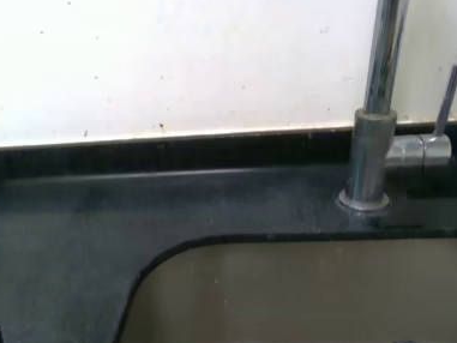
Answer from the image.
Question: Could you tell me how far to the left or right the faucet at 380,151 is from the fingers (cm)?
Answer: right: 15.1

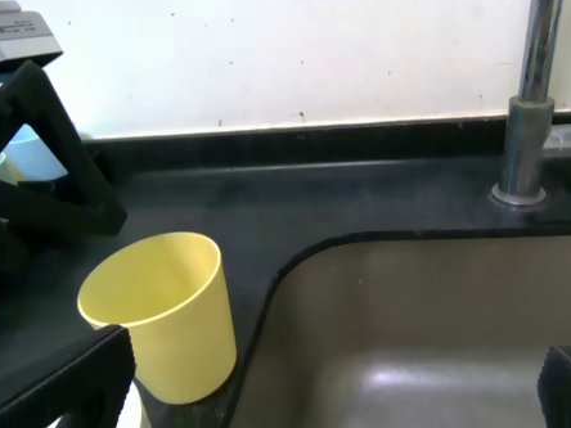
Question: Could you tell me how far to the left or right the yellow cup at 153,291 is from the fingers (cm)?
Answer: left: 12.4

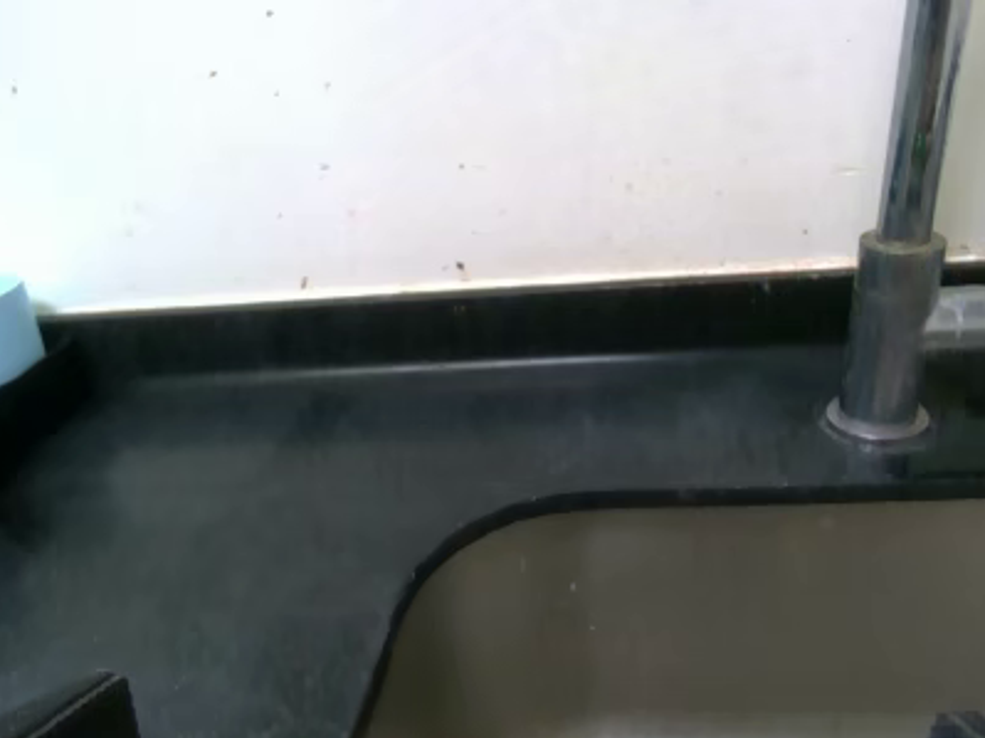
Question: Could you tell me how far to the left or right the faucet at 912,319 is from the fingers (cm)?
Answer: right: 15.1

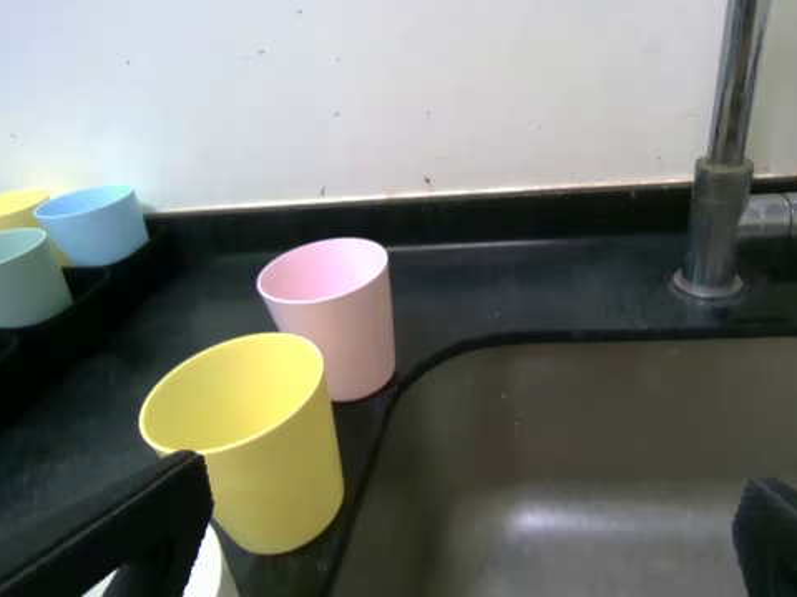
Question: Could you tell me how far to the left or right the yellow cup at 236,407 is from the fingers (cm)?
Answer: left: 12.4

